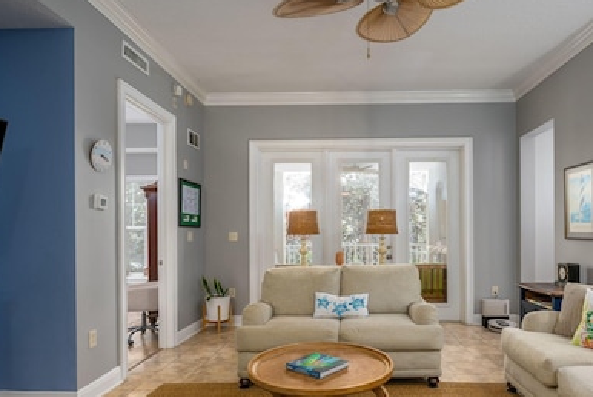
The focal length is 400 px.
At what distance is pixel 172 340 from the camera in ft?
13.6

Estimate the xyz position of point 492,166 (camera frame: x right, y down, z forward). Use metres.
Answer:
(2.46, -0.38, 4.68)

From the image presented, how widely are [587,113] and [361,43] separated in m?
2.09

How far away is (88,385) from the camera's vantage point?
2856 mm

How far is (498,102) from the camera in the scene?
15.5 feet

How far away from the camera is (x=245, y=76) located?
4589 mm

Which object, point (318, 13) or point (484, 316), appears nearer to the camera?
point (318, 13)

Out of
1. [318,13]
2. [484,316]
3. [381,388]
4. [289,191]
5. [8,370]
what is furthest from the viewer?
[289,191]

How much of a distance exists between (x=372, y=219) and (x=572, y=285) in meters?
2.17

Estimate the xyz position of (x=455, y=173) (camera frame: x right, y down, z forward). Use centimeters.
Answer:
(206, -31, 487)

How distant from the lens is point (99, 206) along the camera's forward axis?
3.05 metres

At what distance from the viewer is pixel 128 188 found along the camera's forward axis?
6.74 metres

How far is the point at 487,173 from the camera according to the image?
468cm

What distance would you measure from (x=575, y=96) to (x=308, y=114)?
2.90m

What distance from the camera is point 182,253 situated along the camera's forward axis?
4.47m

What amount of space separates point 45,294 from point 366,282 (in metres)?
2.38

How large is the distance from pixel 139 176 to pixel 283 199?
2559mm

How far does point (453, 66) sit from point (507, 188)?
1674 millimetres

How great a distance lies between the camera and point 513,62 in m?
3.91

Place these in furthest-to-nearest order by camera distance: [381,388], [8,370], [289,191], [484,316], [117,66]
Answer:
1. [289,191]
2. [484,316]
3. [117,66]
4. [8,370]
5. [381,388]

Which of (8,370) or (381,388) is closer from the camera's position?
(381,388)

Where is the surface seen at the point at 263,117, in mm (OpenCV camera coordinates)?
(-364, -978, 5139)

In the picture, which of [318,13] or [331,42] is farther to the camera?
[331,42]
